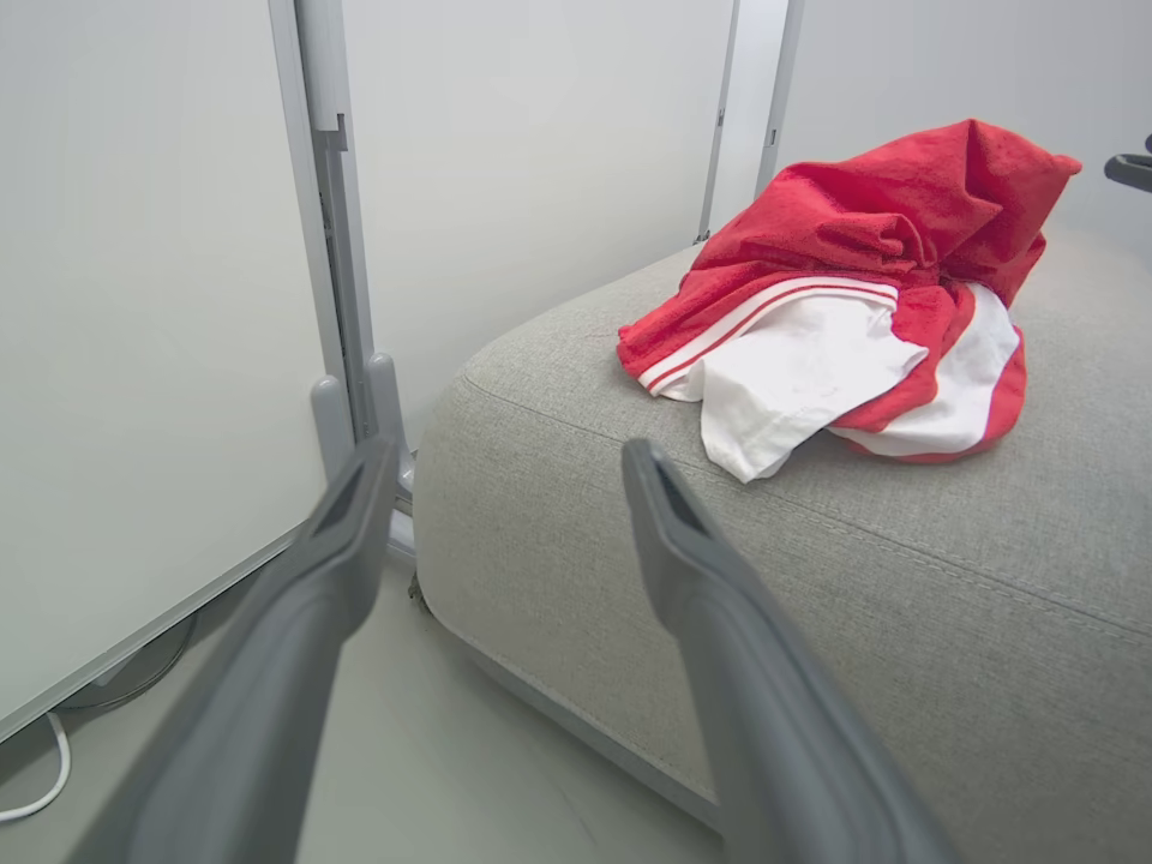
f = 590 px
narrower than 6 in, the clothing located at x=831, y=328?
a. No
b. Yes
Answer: a
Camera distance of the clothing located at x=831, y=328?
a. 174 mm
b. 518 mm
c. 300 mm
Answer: c
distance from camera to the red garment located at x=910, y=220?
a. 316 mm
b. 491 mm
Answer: a
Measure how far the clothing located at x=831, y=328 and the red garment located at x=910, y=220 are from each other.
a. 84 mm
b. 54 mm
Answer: a
